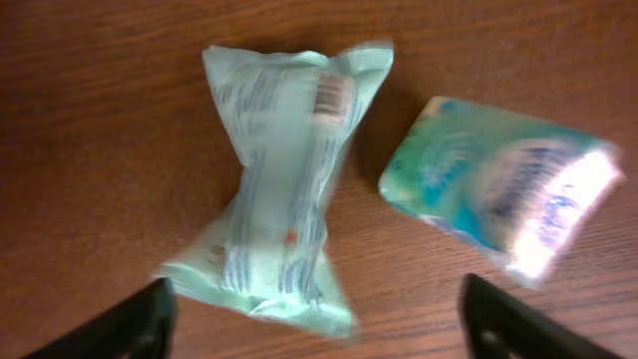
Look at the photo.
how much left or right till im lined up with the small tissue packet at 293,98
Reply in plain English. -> It's 1 centimetre to the left.
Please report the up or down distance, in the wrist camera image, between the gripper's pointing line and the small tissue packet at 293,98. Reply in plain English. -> I'd say 4 centimetres up.
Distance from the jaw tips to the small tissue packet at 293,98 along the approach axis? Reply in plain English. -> 6 centimetres along the approach axis.
